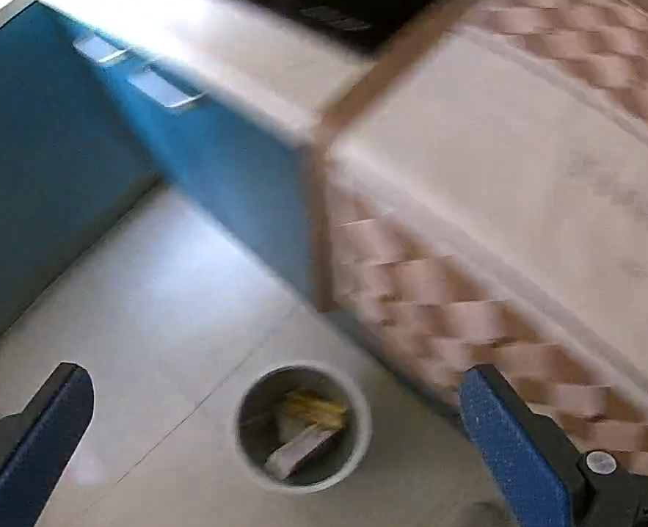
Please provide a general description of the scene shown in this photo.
The photo shows a tilted, somewhat blurred view of an indoor area with a pale tiled floor, blue cabinets with metallic handles and a light countertop. A round container with a pale rim stands on the floor and holds a few items, including something yellow. On the right is a pale surface bordered by a brown and pinkish woven-looking pattern, and two dark gripper fingers with blue pads extend in from the lower edges.
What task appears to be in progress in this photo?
Unclear; the open gripper is near a container on the floor.
how far away is the point at (308, 62) from the camera in this shot
39.4 cm
